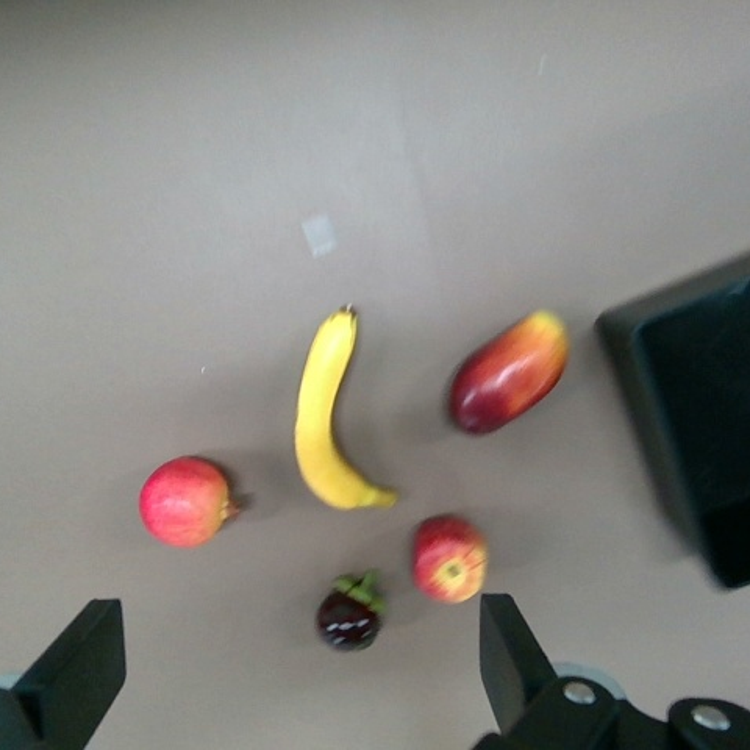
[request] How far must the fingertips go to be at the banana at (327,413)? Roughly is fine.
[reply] 15 in
